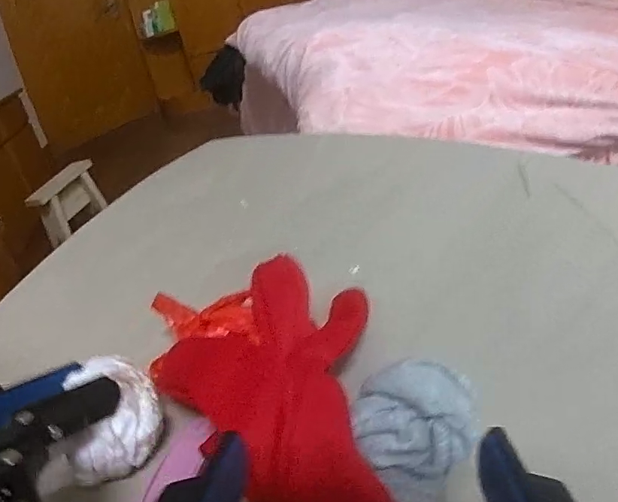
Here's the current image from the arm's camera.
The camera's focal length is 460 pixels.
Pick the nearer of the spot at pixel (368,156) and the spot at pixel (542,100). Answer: The spot at pixel (368,156) is closest.
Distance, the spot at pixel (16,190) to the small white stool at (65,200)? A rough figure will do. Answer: approx 29 centimetres
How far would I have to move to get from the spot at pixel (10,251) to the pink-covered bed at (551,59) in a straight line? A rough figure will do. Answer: My estimate is 178 centimetres.
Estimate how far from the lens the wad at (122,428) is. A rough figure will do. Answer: 17 centimetres.
